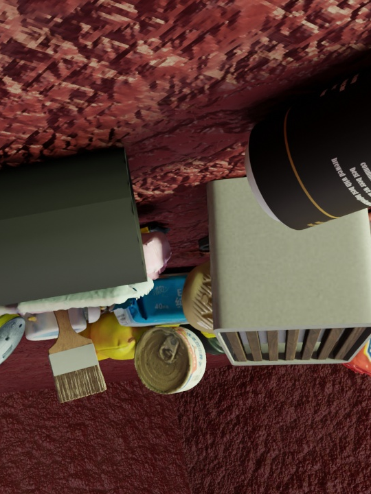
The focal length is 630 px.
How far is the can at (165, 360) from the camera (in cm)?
81.2
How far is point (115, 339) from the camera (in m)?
0.89
